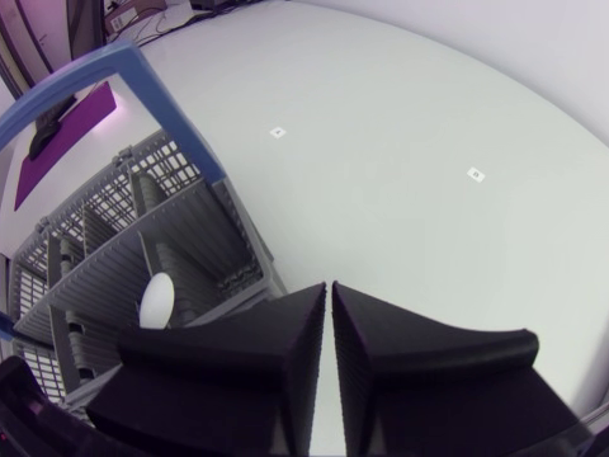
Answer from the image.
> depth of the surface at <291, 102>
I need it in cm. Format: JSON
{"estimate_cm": 36.5}
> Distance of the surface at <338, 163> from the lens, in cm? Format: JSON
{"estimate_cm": 29.9}
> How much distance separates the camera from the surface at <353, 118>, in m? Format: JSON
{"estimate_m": 0.331}
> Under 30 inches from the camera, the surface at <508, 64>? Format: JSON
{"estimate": true}
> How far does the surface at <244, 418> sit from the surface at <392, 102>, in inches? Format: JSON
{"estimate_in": 14.9}
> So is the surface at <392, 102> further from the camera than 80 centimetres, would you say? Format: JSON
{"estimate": false}
